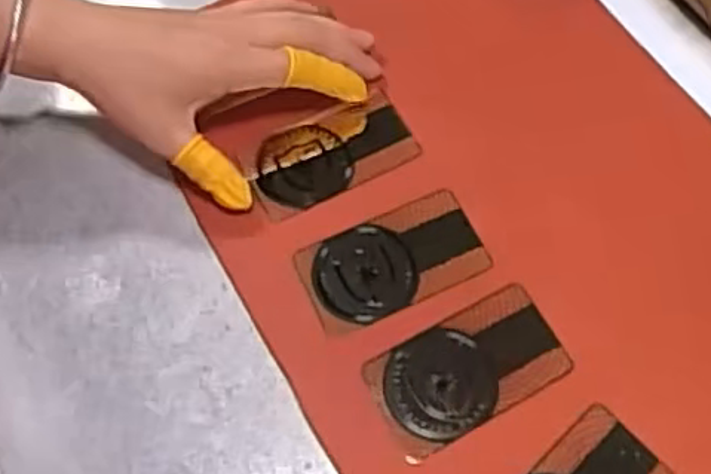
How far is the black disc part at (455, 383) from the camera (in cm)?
41.3
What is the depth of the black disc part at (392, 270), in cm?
44.0
